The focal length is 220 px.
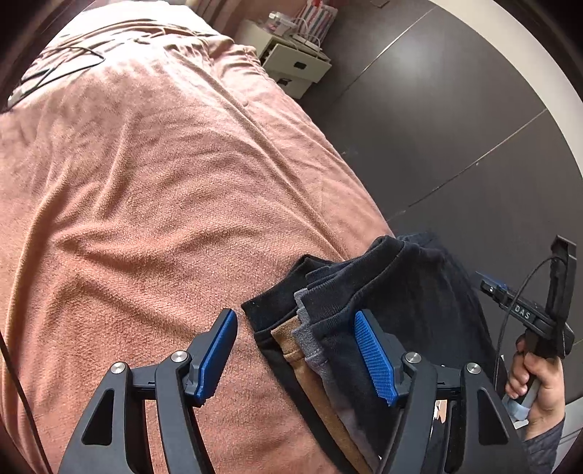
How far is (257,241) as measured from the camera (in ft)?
0.568

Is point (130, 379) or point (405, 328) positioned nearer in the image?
point (130, 379)

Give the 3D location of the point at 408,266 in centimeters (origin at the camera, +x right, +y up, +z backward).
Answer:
(8.8, -1.1, -15.6)

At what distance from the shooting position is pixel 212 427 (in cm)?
10.1

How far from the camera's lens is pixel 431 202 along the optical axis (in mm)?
877

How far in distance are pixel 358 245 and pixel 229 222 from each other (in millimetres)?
148

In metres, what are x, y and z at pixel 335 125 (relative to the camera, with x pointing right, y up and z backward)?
(0.231, 0.688, -1.070)

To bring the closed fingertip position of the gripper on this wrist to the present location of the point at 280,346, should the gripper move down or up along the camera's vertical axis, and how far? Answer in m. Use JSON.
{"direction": "down", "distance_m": 0.025}

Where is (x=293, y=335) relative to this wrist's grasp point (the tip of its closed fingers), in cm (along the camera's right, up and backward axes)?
(0.0, -1.4, 0.5)

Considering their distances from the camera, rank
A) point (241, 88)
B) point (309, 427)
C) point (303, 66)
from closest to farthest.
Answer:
point (309, 427)
point (241, 88)
point (303, 66)

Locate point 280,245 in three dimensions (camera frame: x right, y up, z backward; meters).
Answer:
(-0.011, 0.006, -0.185)

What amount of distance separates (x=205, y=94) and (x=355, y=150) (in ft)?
3.351

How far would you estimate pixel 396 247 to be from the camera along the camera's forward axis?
14.5 cm

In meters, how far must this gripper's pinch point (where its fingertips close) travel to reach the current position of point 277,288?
0.026

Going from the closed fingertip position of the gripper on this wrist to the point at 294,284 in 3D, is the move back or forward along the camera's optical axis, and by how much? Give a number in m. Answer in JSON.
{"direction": "forward", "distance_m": 0.026}

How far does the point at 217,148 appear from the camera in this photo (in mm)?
181

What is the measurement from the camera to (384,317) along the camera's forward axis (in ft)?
0.452

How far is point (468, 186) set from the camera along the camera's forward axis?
72.6cm

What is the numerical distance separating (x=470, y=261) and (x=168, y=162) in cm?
114.5

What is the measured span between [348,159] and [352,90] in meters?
0.391

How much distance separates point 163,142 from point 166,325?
148 millimetres

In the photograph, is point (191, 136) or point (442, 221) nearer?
point (191, 136)

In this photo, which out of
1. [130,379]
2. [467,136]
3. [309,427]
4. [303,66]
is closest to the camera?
[130,379]

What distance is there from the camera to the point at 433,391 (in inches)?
2.06

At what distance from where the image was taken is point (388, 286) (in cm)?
14.2

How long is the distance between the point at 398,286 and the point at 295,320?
0.080 metres

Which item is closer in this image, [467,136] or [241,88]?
[241,88]
